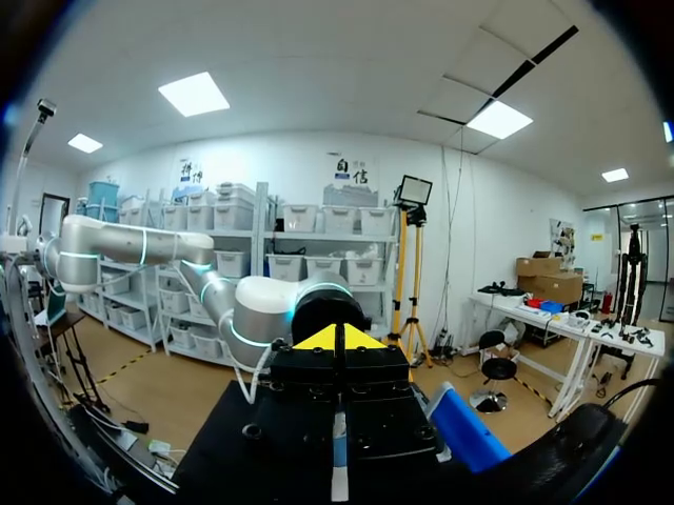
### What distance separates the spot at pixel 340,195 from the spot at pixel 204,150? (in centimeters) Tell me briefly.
That's roughly 184 cm.

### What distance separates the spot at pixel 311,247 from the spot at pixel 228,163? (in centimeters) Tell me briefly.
That's roughly 144 cm.

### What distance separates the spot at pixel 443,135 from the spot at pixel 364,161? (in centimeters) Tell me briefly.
That's roughly 103 cm.

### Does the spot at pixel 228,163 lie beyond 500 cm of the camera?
no

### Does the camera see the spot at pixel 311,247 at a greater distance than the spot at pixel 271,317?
yes

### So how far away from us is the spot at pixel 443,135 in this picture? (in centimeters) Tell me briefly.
I'd say 221 cm.

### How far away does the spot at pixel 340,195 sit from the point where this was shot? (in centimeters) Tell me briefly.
Estimated at 234 cm.

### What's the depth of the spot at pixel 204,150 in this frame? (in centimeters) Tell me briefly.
It's about 224 cm away.

